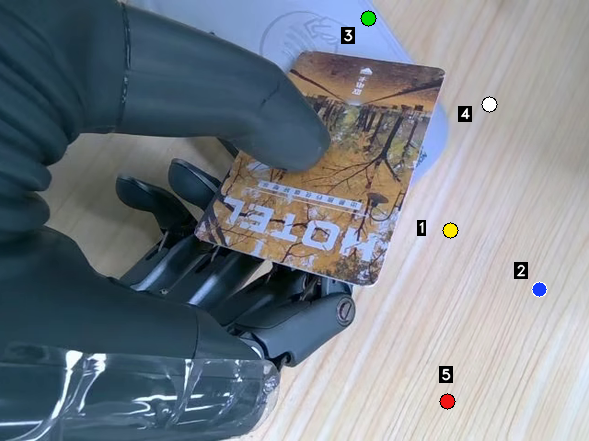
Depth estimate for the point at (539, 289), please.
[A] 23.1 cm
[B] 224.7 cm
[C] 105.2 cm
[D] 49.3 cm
A
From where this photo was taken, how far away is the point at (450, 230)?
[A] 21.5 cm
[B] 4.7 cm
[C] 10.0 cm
A
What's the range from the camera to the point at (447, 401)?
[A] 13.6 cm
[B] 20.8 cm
B
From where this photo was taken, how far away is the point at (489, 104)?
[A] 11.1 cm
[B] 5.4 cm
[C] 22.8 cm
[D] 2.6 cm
C
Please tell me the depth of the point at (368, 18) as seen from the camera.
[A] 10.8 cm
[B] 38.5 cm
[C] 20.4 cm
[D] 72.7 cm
C
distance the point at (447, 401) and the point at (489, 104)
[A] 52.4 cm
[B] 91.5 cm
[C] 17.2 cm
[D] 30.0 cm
C
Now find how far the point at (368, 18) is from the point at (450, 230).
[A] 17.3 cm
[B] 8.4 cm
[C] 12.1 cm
C
